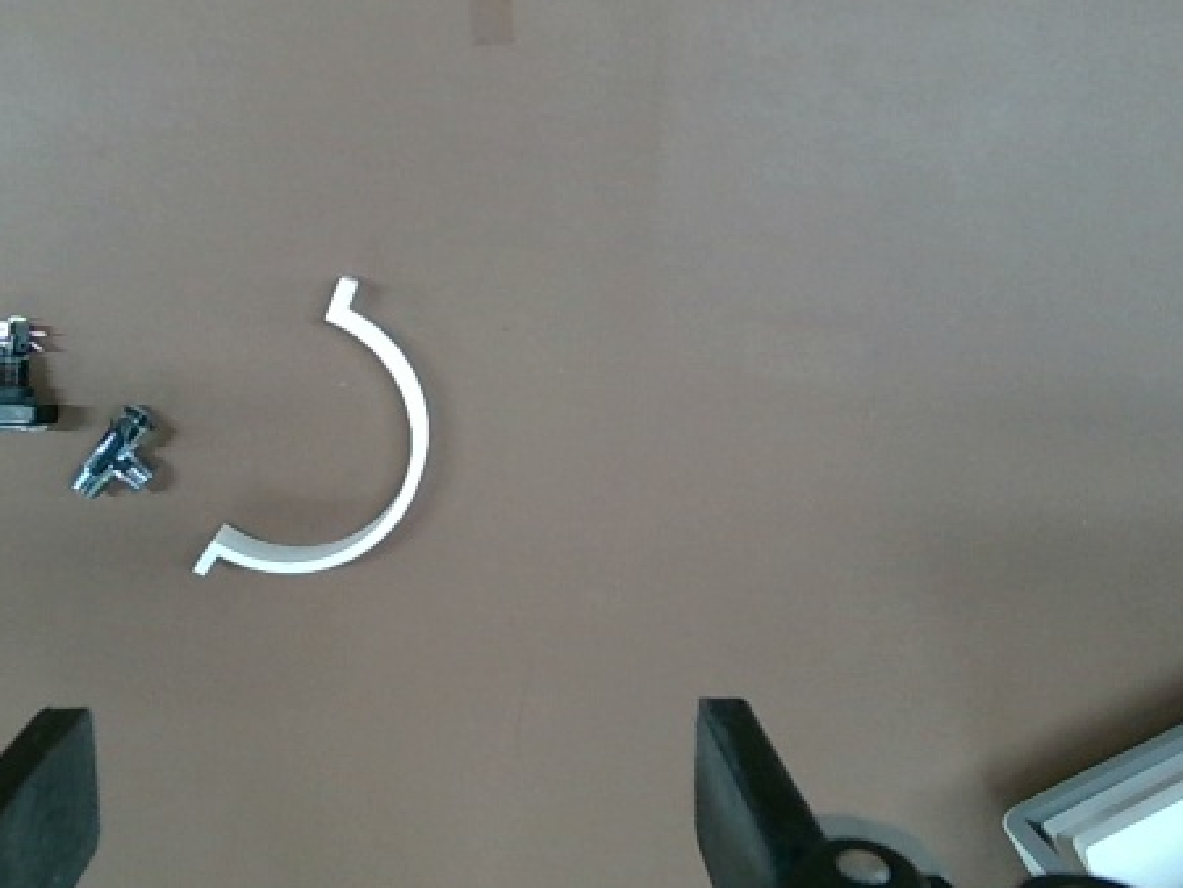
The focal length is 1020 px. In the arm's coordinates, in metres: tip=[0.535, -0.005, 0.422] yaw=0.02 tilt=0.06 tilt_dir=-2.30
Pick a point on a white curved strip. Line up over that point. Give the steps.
White curved strip: pixel (290, 560)
Spot straight below the gripper: (481, 348)
Offset right in the picture ≈ -0.113 m
Offset up in the picture ≈ -0.123 m
Picture right, in the arm's axes = (cos(yaw), sin(yaw)) = (cos(0.02), sin(0.02)) = (1.000, 0.020)
Picture up, in the arm's axes = (-sin(yaw), cos(yaw)) = (-0.020, 1.000)
Move = offset right × picture right + offset up × picture up = -0.113 × (1.000, 0.020) + (-0.123) × (-0.020, 1.000) = (-0.111, -0.125) m
Target = tip + move = (0.535, -0.005) + (-0.111, -0.125) = (0.424, -0.130) m
Length of the move = √((-0.111)² + (-0.125)²) = 0.167 m
Lined up to begin with (within 0.02 m)? 0.167 ≥ 0.02, so no
